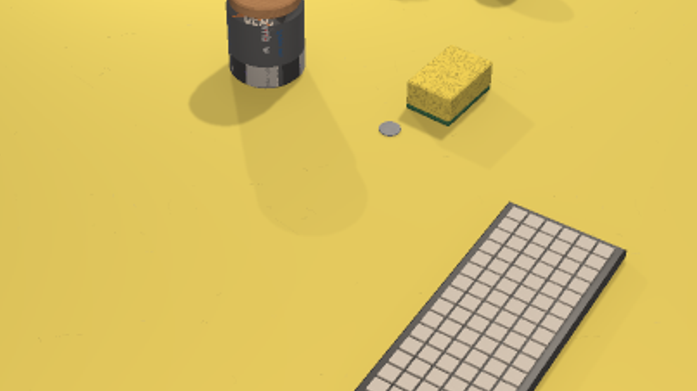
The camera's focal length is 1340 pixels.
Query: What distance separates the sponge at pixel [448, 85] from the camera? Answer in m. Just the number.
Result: 1.47
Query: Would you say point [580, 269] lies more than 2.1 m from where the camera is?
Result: no
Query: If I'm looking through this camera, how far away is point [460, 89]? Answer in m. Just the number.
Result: 1.47
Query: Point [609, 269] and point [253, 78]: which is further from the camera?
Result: point [253, 78]
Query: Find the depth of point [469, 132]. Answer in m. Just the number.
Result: 1.47
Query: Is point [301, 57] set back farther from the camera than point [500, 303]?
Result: yes
